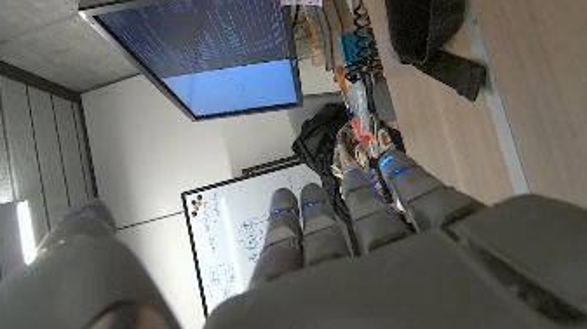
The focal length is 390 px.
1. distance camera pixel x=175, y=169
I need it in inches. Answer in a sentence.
Pixel x=175, y=169 appears at a camera distance of 93.8 in.
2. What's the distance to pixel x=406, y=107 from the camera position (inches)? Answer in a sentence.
In this image, the depth of pixel x=406, y=107 is roughly 19.0 in.
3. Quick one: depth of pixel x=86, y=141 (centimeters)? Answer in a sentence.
The distance from the camera to pixel x=86, y=141 is 239.2 cm.
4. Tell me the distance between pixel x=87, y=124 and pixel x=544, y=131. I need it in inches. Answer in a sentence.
Going straight from pixel x=87, y=124 to pixel x=544, y=131 covers 106.0 in.
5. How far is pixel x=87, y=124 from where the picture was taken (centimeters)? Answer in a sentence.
Looking through the camera, pixel x=87, y=124 is about 243.9 cm away.
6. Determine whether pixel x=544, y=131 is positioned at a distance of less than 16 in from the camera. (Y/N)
Y
